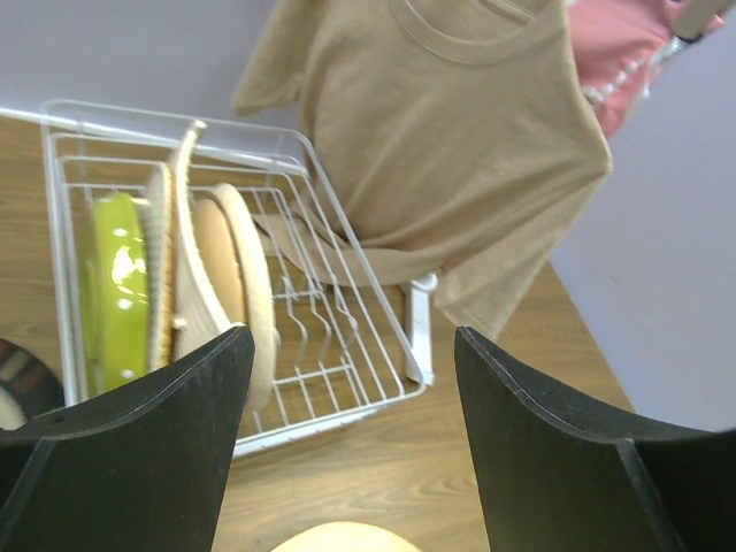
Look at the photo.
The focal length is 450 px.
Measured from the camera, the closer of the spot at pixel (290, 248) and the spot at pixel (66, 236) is the spot at pixel (66, 236).
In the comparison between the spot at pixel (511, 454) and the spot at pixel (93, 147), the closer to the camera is the spot at pixel (511, 454).
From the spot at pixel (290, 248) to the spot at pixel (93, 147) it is 29.8 cm.
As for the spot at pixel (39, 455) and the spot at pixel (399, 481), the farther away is the spot at pixel (399, 481).
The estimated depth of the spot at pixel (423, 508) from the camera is 50.2 cm.
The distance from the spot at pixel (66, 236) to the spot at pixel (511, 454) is 41.9 cm.
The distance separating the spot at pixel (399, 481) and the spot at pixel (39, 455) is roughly 50.3 cm.
